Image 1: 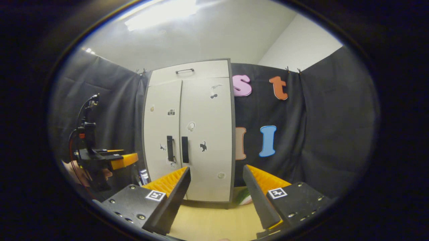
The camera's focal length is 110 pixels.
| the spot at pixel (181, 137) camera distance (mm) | 525 |
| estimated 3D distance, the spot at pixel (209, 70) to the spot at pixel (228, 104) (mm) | 274 |
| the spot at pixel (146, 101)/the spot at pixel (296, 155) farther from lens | spot at pixel (296, 155) |
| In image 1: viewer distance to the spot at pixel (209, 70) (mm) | 562 |
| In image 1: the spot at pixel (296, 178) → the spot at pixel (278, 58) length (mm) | 1992 |
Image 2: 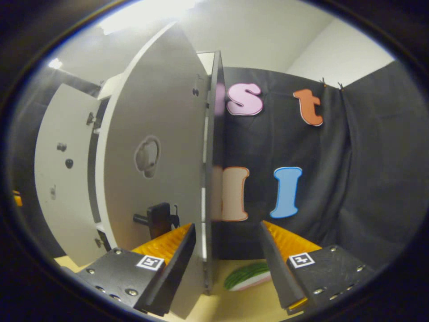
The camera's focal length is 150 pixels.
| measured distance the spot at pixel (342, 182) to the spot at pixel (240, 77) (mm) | 926 |
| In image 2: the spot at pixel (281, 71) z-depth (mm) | 1707 |
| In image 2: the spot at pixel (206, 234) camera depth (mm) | 307 |
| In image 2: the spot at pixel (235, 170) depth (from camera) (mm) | 651 |
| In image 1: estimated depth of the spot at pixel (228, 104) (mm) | 514 |
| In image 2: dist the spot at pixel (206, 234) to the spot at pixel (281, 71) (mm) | 2577 |
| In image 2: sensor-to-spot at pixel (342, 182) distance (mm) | 571 |
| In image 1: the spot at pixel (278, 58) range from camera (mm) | 1245 |
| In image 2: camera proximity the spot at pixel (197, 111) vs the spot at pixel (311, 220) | spot at pixel (197, 111) |
